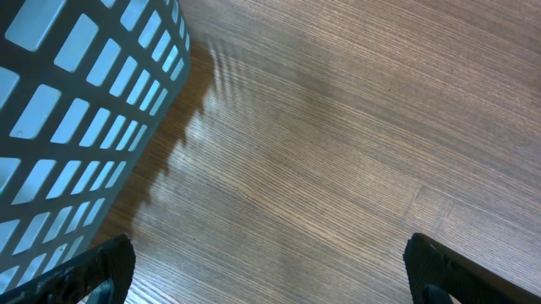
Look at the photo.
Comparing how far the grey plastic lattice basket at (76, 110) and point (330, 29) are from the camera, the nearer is the grey plastic lattice basket at (76, 110).
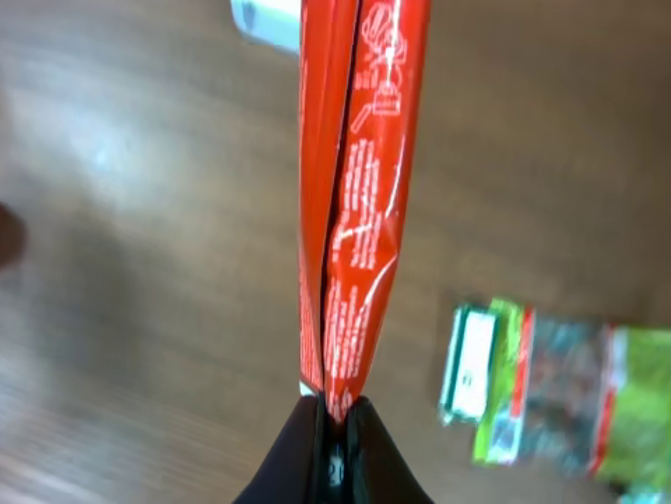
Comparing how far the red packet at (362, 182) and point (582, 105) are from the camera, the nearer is the red packet at (362, 182).
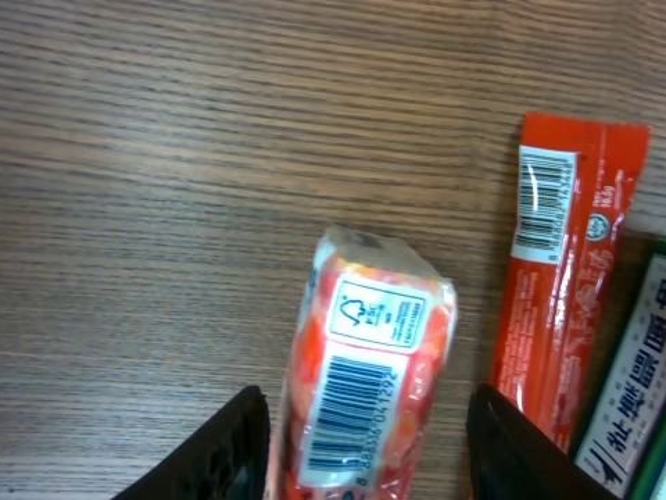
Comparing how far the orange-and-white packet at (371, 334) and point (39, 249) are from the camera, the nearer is the orange-and-white packet at (371, 334).
